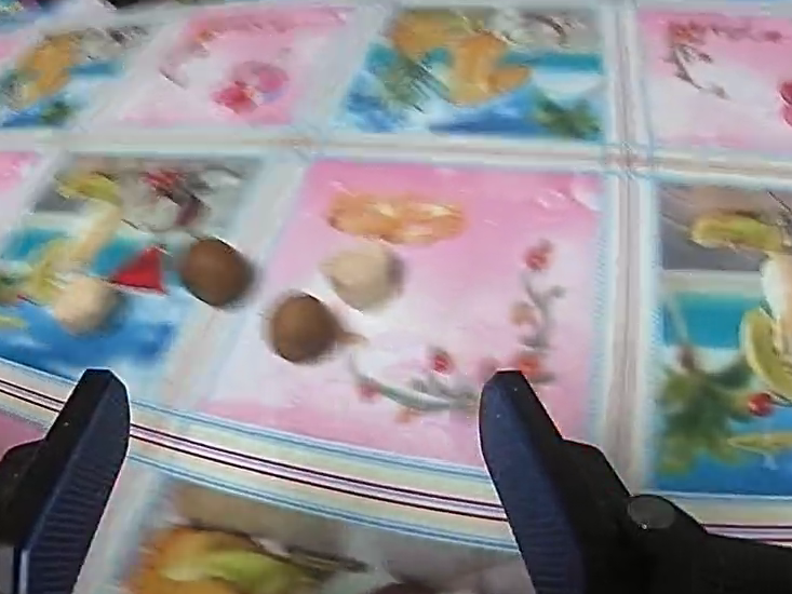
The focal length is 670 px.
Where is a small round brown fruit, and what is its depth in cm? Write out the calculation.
Pixel: (212, 268)
Edge pixels: (185, 250), (243, 294)
Span in pixels = sqrt((243 - 185)**2 + (294 - 250)**2) = 73 px
Actual span ~ 2.5 cm
Depth = focal length * actual span / span in pixels = 670 * 2.5 / 73 = 22.9 cm
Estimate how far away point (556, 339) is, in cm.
19.3
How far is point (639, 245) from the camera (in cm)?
21.0
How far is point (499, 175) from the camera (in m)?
0.252
